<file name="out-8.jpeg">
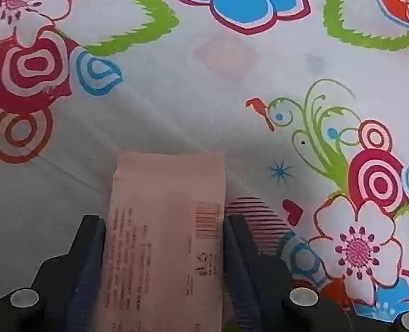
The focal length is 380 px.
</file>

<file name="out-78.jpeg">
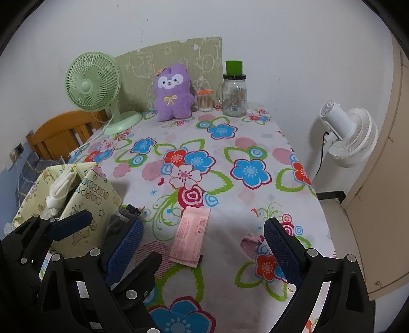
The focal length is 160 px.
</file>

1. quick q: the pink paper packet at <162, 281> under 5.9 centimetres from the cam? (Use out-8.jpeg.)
nope
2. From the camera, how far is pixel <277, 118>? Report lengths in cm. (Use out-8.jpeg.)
Around 15.7 centimetres.
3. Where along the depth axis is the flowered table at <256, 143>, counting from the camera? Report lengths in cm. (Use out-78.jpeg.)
It's roughly 36.6 centimetres from the lens.
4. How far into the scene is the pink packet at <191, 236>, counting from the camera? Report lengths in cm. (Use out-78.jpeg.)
I'd estimate 20.7 centimetres.
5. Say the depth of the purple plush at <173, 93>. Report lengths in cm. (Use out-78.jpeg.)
About 46.2 centimetres.
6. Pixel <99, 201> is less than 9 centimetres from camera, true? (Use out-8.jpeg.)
nope
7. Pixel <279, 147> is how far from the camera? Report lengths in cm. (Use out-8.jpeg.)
About 15.0 centimetres from the camera.
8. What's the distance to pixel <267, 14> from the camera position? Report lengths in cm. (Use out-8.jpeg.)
The camera is 18.8 centimetres from pixel <267, 14>.
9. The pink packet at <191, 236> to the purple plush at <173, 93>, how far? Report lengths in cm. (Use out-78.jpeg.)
Somewhere around 44.2 centimetres.
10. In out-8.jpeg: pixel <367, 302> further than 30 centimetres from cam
nope
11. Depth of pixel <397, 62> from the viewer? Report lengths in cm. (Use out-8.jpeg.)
Estimated at 17.9 centimetres.
